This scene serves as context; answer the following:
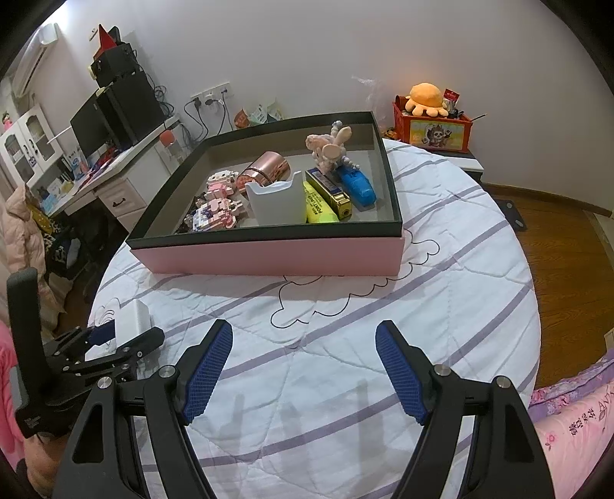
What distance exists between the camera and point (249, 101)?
38.52 inches

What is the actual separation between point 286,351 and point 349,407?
0.063 meters

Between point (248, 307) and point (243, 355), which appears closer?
point (243, 355)

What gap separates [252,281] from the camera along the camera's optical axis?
218 mm

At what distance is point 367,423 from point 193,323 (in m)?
0.173

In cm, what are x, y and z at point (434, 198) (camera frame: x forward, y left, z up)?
(22.9, -14.7, 7.2)

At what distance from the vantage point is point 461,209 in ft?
0.692

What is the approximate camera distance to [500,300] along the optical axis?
14.5cm

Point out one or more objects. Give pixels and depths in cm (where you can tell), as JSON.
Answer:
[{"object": "pink pillow", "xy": [576, 430]}, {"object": "orange plush", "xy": [425, 98], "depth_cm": 69.0}]

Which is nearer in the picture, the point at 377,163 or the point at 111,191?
the point at 377,163

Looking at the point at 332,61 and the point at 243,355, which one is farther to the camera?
the point at 332,61

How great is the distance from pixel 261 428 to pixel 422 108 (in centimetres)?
107.9

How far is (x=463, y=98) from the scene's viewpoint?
2.414ft

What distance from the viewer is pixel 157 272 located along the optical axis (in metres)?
0.254

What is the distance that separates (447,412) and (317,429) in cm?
10.7

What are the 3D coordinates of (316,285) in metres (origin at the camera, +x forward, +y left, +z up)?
(0.200, -0.012, -0.019)

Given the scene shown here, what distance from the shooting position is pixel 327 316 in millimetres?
180

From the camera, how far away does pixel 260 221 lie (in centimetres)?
22.7
